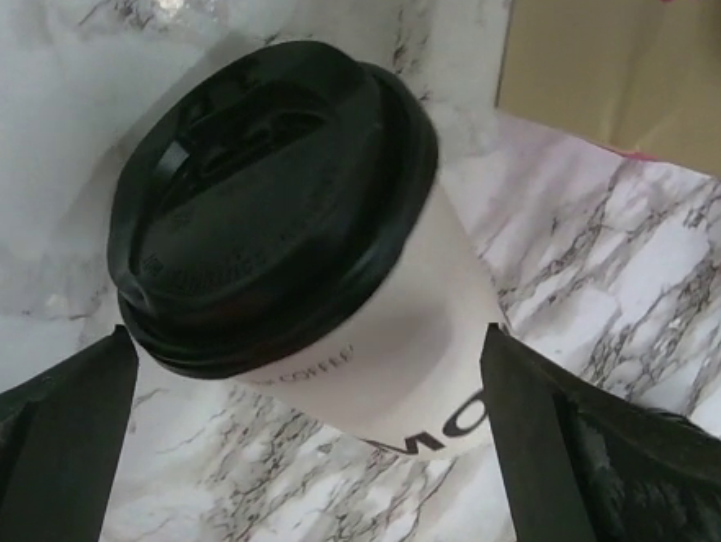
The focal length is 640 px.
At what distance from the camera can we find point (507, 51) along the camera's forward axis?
0.225 meters

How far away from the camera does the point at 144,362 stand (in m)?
0.215

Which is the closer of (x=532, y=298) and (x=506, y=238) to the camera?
(x=506, y=238)

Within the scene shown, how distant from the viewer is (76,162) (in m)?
0.180

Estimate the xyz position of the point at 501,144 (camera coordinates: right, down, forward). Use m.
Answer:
(0.053, -0.047, 0.243)

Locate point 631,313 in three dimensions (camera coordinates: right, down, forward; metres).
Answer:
(0.132, 0.021, 0.317)

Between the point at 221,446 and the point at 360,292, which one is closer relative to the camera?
the point at 360,292

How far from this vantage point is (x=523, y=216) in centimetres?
26.2

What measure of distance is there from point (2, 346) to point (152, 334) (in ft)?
0.259

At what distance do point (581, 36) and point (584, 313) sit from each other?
0.146 m

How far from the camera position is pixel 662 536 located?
7.1cm

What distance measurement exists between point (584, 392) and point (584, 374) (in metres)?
0.225

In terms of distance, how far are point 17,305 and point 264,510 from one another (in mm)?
133

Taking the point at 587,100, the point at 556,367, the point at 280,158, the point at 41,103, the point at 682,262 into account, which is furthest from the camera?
the point at 682,262

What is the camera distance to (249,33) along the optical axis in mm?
187

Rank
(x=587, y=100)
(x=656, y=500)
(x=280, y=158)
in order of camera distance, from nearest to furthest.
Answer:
(x=656, y=500), (x=280, y=158), (x=587, y=100)

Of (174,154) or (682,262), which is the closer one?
(174,154)

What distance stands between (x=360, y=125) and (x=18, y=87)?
0.098 m

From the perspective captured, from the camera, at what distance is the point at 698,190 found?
0.302 metres

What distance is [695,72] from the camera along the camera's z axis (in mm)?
160

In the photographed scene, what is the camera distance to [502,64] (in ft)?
0.750

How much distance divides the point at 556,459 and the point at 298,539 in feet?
0.678

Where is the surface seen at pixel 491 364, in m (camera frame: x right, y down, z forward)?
(0.029, 0.021, 0.146)
